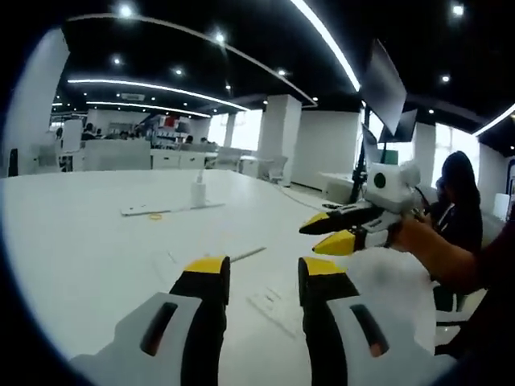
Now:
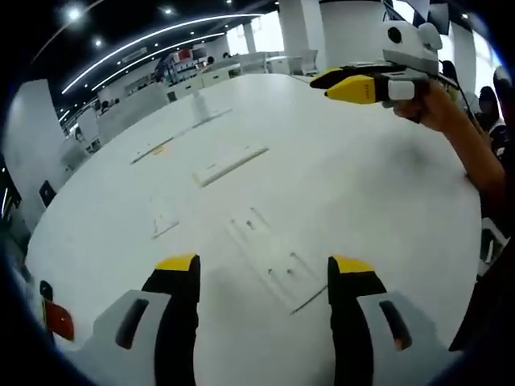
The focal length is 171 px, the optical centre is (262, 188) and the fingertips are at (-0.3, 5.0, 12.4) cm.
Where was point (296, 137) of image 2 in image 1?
[287, 245]
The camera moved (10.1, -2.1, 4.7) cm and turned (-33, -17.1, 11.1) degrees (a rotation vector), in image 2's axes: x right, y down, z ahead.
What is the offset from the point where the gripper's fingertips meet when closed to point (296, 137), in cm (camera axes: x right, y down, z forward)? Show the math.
Match in image 1: (287, 245)
Lens distortion: small
Corrected for the turn = (287, 245) rotated by (33, 17.1, -11.1) degrees = (345, 132)
Disparity in x = 345 - 296 = 49 px
Pixels from centre = 345 - 262 = 83 px
Depth = (focal length × move right - pixels from centre × move ahead) / disparity = (171 × 10.1 - 83 × 4.7) / 49 = (1727.1 - 390.1) / 49 = 1337 / 49 = 27.3 cm
Right of the camera ≈ 5.6 cm
Down from the camera ≈ -8.4 cm
From the fingertips = (right, down, depth) - fingertips = (5.6, -8.4, 27.3) - (-0.3, 5.0, 12.4) = (5.9, -13.4, 14.9) cm
Between the fingers? no
